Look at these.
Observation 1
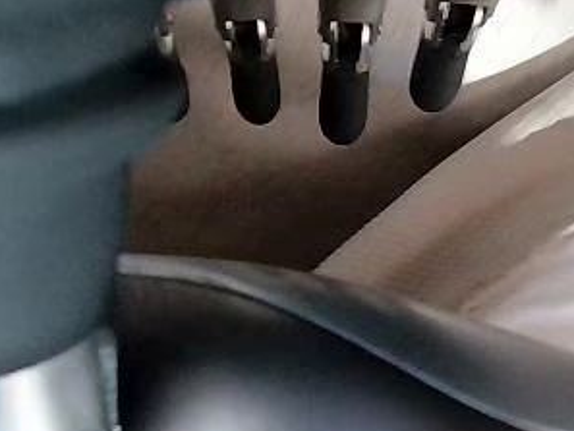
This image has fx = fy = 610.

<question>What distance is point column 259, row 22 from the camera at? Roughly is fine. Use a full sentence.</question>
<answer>Point column 259, row 22 appears at a camera distance of 19 cm.</answer>
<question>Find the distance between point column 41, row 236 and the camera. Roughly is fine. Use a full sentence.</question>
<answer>The range from the camera to point column 41, row 236 is 8 cm.</answer>
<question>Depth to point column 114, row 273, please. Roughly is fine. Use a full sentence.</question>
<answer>As far as I can tell, point column 114, row 273 is 12 cm from the camera.</answer>
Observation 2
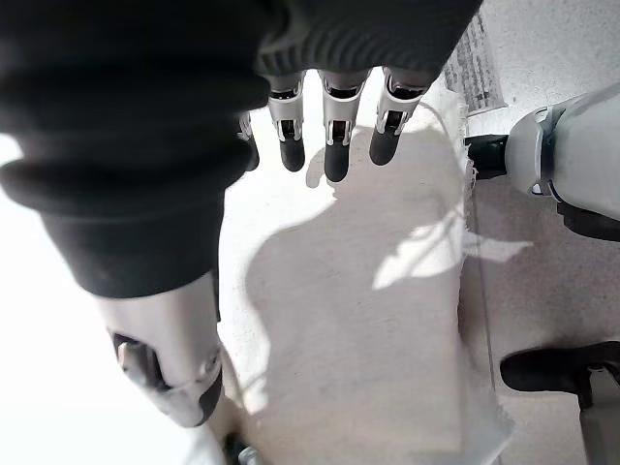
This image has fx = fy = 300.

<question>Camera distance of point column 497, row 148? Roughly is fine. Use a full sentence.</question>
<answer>The depth at point column 497, row 148 is 52 cm.</answer>
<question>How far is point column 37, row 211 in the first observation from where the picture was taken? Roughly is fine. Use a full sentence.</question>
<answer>Relative to the camera, point column 37, row 211 in the first observation sits at a depth of 8 cm.</answer>
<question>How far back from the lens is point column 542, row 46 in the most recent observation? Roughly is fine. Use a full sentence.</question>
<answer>The range from the camera to point column 542, row 46 in the most recent observation is 53 cm.</answer>
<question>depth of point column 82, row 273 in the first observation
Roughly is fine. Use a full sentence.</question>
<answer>Point column 82, row 273 in the first observation is at a depth of 10 cm.</answer>
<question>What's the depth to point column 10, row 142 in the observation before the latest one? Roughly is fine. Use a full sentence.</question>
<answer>From where the picture was taken, point column 10, row 142 in the observation before the latest one is about 7 cm away.</answer>
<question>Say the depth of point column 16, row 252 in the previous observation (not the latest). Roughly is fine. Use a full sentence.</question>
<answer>Relative to the camera, point column 16, row 252 in the previous observation (not the latest) sits at a depth of 8 cm.</answer>
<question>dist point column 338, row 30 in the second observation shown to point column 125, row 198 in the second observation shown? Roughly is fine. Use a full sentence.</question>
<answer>The 3D distance between point column 338, row 30 in the second observation shown and point column 125, row 198 in the second observation shown comes to 7 cm.</answer>
